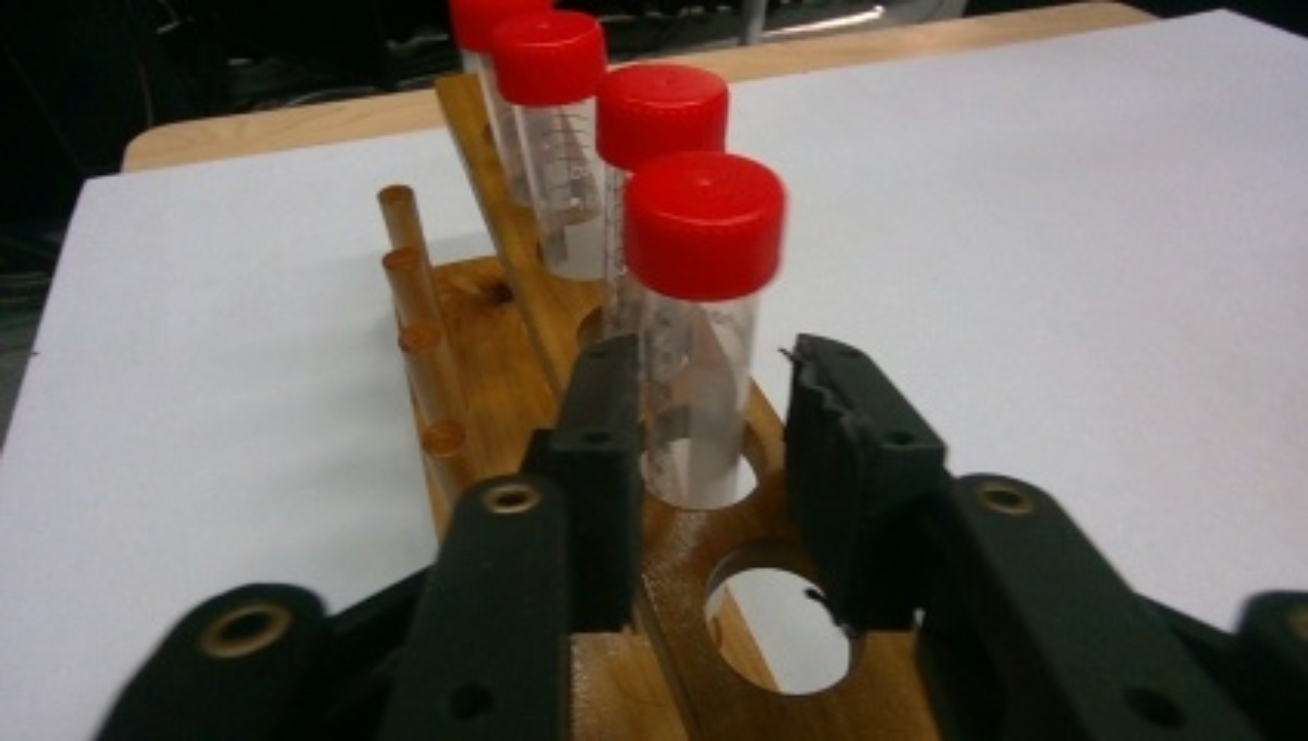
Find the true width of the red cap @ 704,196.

1.8 cm

